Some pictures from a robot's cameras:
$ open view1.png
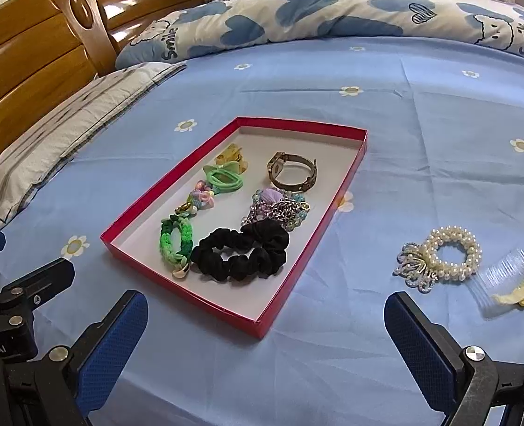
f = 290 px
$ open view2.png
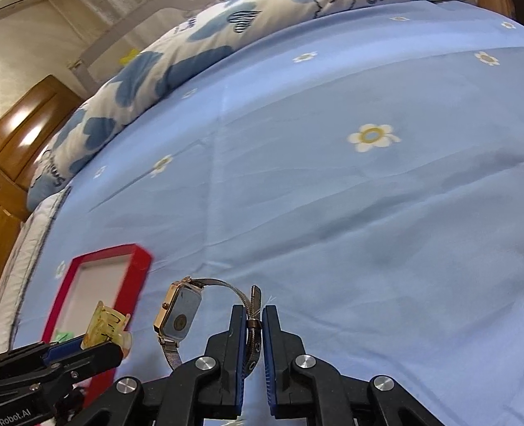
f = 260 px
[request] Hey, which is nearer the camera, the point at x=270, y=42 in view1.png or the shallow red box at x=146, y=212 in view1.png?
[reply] the shallow red box at x=146, y=212 in view1.png
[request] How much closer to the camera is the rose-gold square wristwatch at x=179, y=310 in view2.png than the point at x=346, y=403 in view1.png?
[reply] 2.4 cm
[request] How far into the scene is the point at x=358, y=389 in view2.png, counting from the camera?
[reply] 6.4 cm
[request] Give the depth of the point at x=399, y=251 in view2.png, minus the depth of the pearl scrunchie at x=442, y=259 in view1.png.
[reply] -6.3 cm
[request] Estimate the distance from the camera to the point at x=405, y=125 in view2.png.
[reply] 22.1 cm
